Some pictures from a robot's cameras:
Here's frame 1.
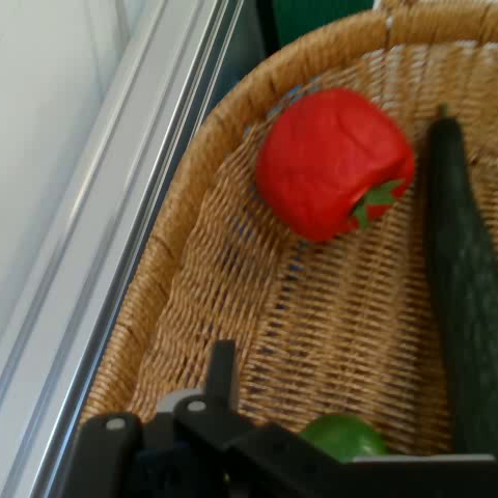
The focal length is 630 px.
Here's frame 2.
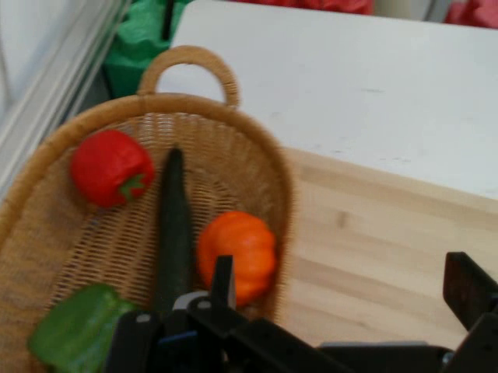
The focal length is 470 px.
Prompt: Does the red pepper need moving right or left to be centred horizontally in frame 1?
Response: left

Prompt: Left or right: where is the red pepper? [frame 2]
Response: left

